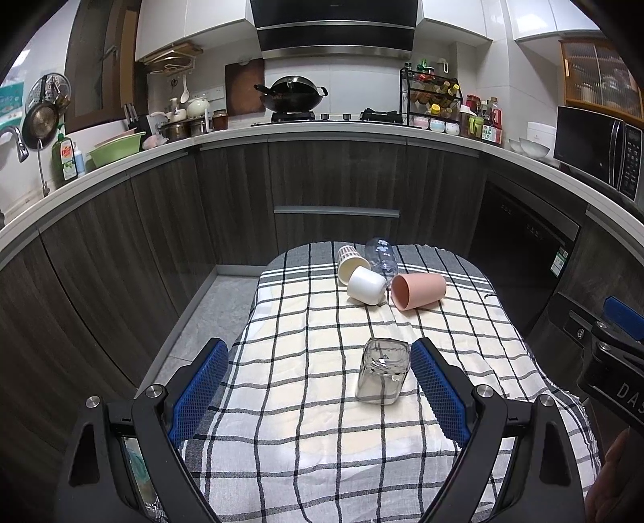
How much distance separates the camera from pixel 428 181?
986 millimetres

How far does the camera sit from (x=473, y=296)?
515 mm

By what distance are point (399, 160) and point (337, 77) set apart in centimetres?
79.4

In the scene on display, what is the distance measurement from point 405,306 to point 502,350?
0.23 meters

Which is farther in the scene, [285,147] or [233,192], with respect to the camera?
[233,192]

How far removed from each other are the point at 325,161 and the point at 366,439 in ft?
3.30

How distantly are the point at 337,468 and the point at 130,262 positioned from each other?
2.798 feet

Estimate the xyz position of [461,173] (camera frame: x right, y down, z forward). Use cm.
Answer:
(65.2, -45.5, 93.3)

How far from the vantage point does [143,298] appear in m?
0.76

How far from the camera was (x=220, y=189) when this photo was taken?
1.10 m

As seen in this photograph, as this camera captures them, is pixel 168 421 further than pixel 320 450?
No

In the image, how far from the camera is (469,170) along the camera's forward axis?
918mm

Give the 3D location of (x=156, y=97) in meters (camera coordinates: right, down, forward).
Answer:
(-1.143, -1.228, 1.122)

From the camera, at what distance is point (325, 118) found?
97.6 centimetres

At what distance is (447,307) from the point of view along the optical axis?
493 millimetres

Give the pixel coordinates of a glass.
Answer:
(382,376)

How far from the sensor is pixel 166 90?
3.666ft

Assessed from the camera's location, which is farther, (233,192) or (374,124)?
(233,192)
